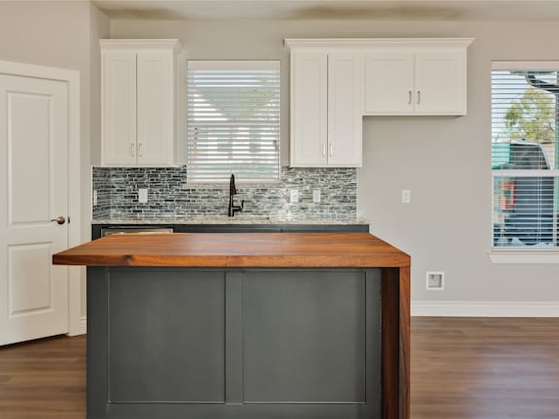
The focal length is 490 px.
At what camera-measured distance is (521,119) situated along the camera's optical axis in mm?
4515

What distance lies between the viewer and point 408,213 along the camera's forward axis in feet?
14.8

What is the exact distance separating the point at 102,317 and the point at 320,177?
2665mm

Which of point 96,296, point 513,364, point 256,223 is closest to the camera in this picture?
point 96,296

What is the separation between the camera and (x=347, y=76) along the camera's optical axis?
4.13 meters

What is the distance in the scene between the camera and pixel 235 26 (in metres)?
4.42

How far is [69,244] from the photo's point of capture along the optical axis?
3835mm

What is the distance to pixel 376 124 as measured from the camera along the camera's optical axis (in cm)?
444

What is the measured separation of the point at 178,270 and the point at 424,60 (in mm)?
2965

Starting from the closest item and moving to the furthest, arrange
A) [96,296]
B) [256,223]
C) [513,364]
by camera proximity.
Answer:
[96,296], [513,364], [256,223]

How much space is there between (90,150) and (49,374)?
1.78 m

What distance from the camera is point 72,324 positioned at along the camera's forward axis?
3.82m

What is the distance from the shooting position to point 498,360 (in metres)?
3.27

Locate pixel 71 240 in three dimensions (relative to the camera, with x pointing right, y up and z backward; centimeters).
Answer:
(-165, -24, -384)

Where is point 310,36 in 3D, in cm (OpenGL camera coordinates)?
(28, 156, -440)

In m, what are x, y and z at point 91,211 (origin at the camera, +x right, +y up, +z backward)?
(-1.54, -0.02, -3.98)

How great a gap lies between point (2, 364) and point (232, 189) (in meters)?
2.17

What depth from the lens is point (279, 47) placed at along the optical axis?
4.43 meters

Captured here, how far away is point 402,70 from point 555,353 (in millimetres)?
2457

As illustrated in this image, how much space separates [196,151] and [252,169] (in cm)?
55

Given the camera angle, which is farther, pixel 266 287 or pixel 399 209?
pixel 399 209

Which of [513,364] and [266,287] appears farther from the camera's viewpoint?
[513,364]

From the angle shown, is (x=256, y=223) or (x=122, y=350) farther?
(x=256, y=223)
